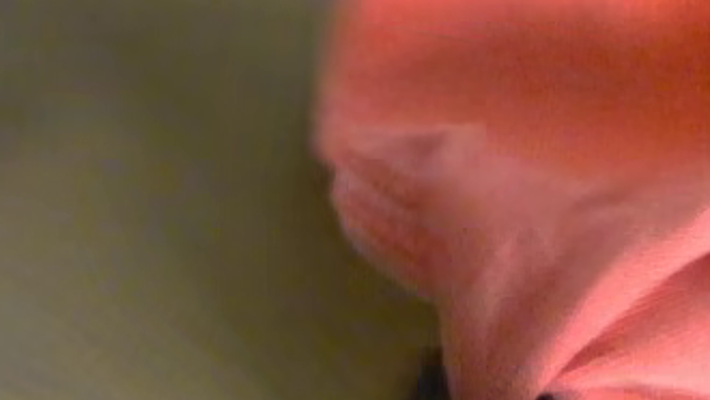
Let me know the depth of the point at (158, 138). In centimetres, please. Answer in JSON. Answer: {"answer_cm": 17.3}
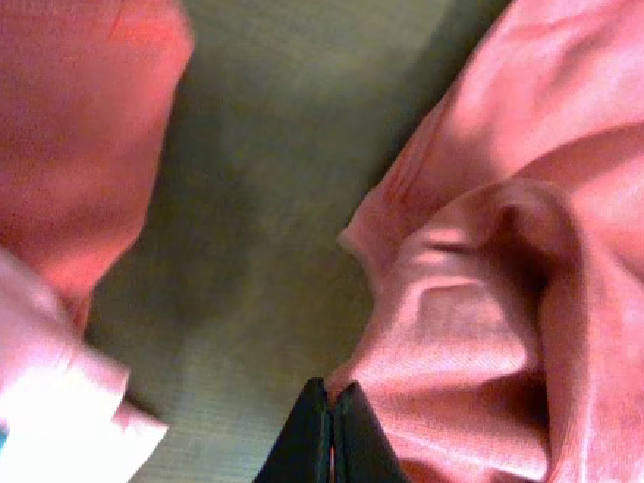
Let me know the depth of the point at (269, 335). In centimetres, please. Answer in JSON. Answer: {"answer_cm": 16.5}
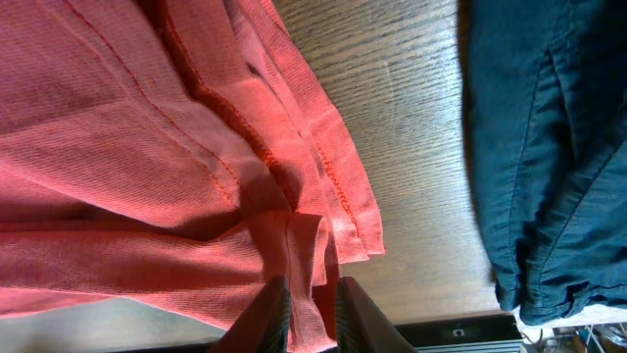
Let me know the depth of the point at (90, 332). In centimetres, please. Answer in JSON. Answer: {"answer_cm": 35.1}
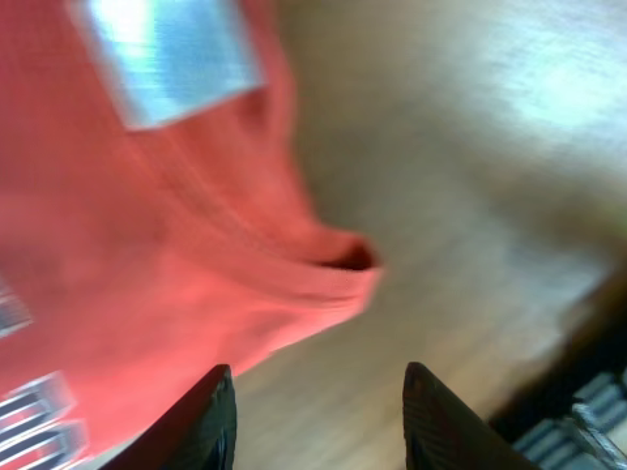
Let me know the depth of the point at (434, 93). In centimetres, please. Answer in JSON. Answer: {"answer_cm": 18.9}
